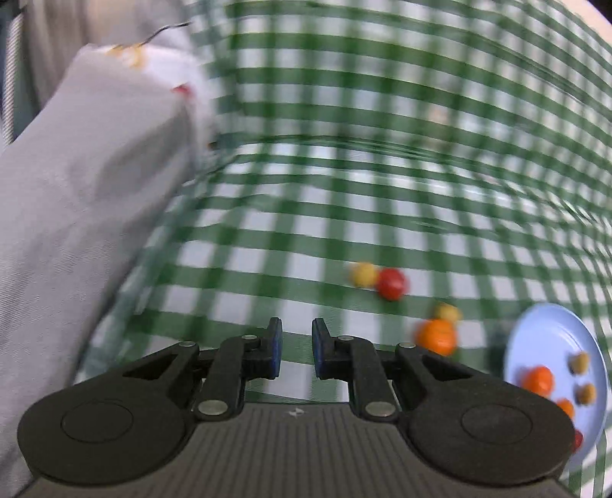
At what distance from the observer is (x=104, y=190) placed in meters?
0.21

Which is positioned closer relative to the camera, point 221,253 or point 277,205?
point 221,253

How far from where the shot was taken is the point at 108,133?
20.8 cm

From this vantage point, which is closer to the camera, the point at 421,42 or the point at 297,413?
the point at 297,413

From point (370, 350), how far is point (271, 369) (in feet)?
0.12

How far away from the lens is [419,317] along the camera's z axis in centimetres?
26.5

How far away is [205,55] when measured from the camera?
0.33 metres

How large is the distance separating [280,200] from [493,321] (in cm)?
29.8

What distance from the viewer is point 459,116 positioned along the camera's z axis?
1.242 ft

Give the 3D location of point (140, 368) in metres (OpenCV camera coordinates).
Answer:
(-0.049, 0.035, 0.073)

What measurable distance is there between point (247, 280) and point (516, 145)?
0.52 meters

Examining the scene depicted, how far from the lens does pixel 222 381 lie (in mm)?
71

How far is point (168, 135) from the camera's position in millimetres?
286

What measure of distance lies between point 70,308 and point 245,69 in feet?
1.30

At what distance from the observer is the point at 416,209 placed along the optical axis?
361 millimetres

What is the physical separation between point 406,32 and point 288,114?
0.777 ft

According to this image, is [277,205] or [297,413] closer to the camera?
[297,413]

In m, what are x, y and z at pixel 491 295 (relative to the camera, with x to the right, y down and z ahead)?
(0.226, 0.046, 0.276)

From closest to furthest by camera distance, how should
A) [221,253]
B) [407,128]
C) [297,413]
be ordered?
[297,413], [221,253], [407,128]

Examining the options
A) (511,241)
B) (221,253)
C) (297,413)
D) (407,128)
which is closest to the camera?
(297,413)

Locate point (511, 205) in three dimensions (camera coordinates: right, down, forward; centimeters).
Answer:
(35.4, -8.3, 37.0)

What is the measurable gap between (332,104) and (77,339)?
45.0 centimetres

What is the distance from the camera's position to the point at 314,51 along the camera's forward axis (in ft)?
1.13
